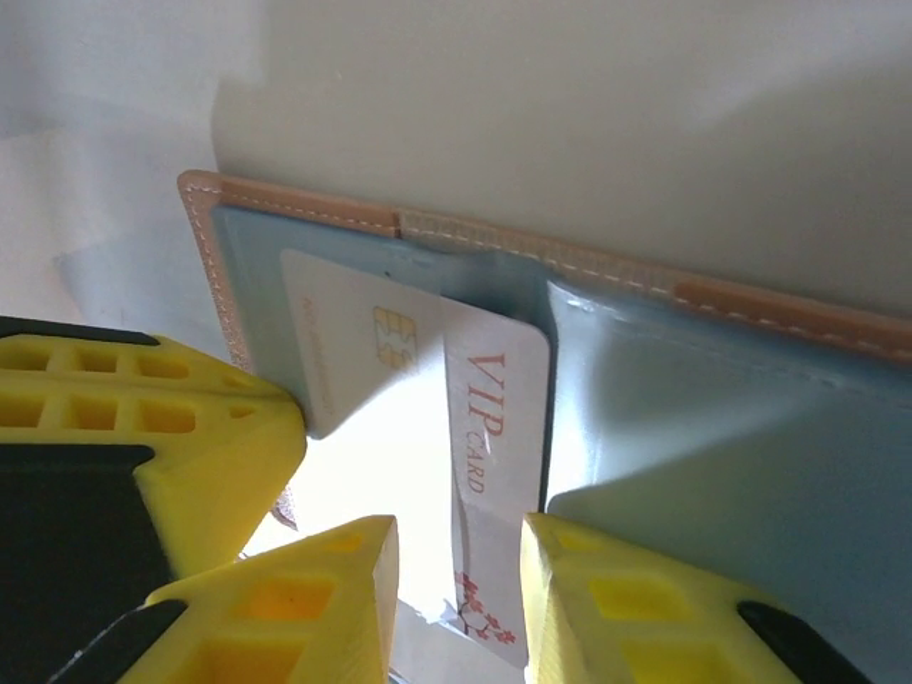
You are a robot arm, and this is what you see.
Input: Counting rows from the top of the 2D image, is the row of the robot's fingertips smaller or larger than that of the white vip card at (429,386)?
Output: larger
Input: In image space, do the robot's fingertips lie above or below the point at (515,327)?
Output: below
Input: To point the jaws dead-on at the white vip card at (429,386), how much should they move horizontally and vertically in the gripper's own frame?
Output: left 0.2 inches; up 0.9 inches
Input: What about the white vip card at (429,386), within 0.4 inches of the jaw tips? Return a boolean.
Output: false
